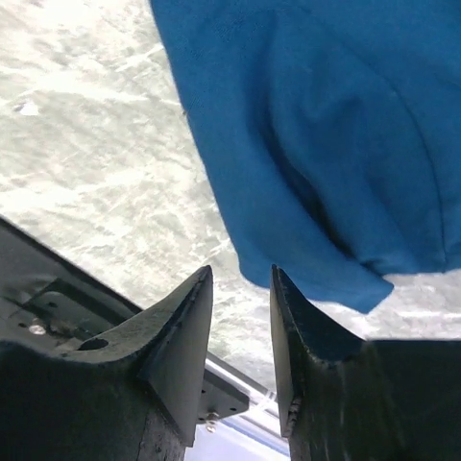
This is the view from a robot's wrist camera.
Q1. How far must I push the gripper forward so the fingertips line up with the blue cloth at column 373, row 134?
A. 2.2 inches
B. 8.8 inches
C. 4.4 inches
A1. A

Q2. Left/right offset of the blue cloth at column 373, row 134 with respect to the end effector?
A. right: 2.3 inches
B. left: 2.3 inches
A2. A

